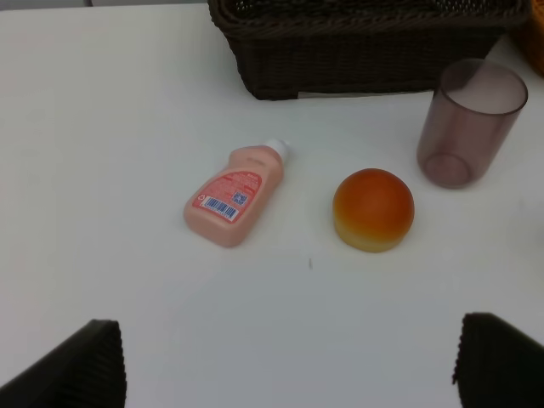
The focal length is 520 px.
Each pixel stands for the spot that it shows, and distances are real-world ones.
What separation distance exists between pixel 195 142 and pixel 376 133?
18.5 cm

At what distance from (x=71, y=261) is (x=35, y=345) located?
73mm

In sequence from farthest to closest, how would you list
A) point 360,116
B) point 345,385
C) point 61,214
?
point 360,116, point 61,214, point 345,385

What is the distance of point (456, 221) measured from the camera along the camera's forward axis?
1.516 feet

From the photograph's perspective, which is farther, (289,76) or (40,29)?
(40,29)

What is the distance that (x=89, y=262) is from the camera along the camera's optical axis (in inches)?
16.76

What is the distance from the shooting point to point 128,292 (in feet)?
1.341

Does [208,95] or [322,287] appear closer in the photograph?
[322,287]

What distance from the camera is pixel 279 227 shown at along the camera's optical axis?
453 mm

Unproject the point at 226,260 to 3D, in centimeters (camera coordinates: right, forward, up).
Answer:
(-3.7, 43.0, -4.9)

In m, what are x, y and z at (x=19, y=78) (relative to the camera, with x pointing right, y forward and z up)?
(-0.279, 0.578, 0.136)

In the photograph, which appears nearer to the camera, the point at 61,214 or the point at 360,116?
the point at 61,214

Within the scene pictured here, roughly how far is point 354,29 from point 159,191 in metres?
0.232

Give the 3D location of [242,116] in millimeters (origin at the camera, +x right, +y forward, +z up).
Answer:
(-30, 546, 89)

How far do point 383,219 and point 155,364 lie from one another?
203mm

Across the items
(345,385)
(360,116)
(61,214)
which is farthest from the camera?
(360,116)

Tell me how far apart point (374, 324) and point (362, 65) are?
26.7cm

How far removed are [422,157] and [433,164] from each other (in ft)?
0.051

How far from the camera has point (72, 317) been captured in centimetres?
39.4

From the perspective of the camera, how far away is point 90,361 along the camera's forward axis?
9.9cm

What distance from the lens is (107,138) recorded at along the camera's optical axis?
521 millimetres

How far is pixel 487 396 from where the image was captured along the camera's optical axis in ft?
0.340

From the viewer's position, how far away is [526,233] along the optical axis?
45.4 cm
